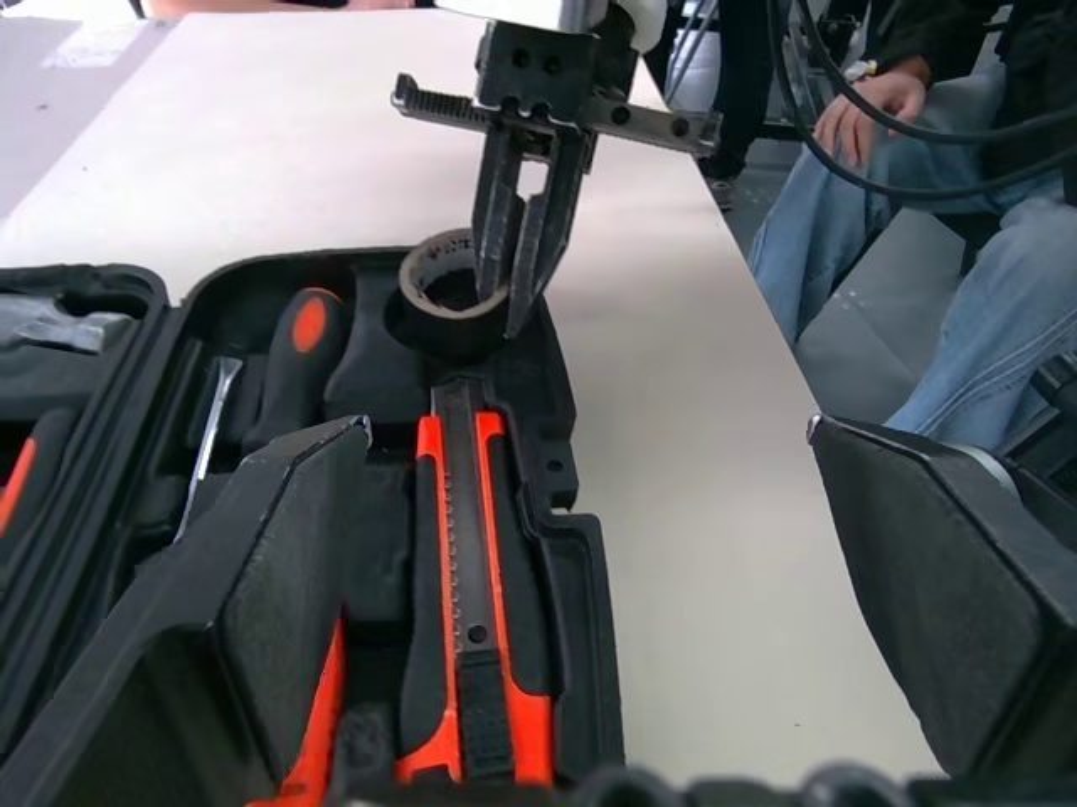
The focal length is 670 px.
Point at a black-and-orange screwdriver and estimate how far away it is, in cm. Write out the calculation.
Pixel: (312, 328)
Edge pixels: (269, 365), (325, 384)
Apparent size = √((325 − 269)² + (384 − 365)²) = 59 px
True size ≈ 2.2 cm
Depth = focal length × true size / apparent size = 670 × 2.2 / 59 = 25.0 cm
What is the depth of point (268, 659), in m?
0.066
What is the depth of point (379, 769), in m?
0.152
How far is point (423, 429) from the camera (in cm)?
22.2
